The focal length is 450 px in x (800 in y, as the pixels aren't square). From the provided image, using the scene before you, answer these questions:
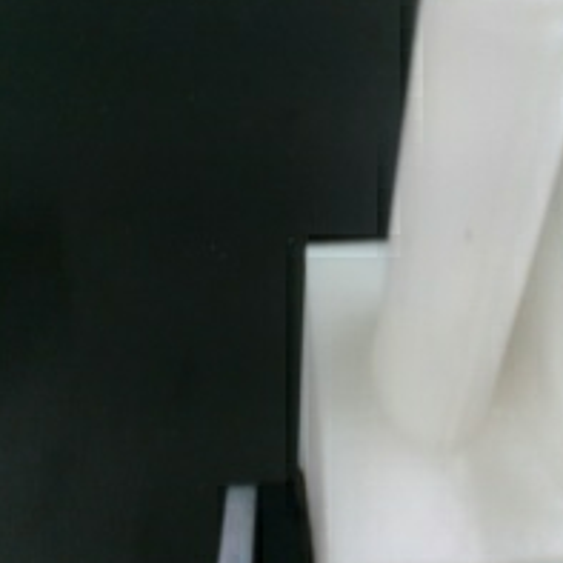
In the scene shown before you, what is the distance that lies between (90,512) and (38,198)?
0.07m

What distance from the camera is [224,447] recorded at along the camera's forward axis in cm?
13.7

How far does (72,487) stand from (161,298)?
0.04m

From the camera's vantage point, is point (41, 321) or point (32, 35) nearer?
point (41, 321)

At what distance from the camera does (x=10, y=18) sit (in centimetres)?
19.3

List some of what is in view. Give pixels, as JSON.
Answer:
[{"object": "white chair panel", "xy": [424, 447]}, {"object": "round white rod", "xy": [495, 190]}]

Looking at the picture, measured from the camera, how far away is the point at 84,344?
0.15m

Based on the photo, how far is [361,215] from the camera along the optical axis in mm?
161

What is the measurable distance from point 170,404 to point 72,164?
6.9 cm

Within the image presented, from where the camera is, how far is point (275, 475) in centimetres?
13.4

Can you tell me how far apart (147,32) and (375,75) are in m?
0.10

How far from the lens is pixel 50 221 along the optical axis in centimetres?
16.2

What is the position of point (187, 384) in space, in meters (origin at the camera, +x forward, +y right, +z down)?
(0.143, -0.030, 0.018)

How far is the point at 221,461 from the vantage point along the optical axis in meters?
0.14

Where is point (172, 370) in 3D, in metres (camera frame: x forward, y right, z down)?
(0.145, -0.035, 0.016)

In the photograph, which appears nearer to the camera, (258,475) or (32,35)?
(258,475)

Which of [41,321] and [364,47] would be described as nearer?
[41,321]

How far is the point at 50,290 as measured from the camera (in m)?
0.15
